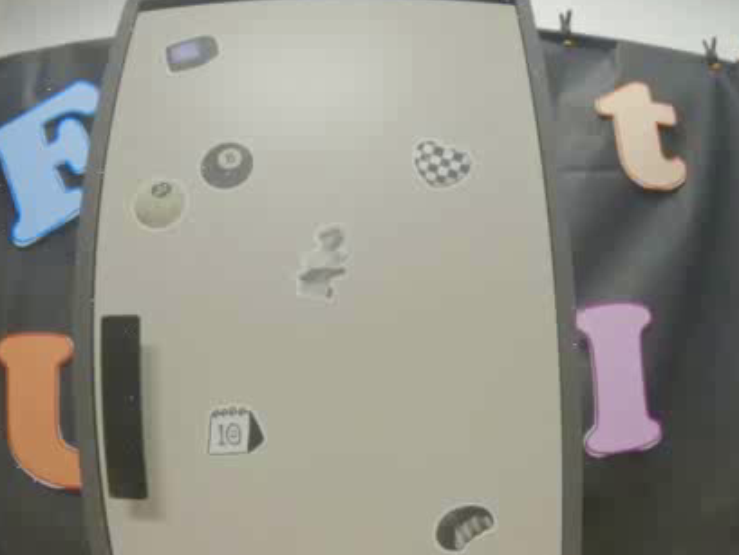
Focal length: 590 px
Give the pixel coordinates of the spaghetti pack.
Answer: Not in the image
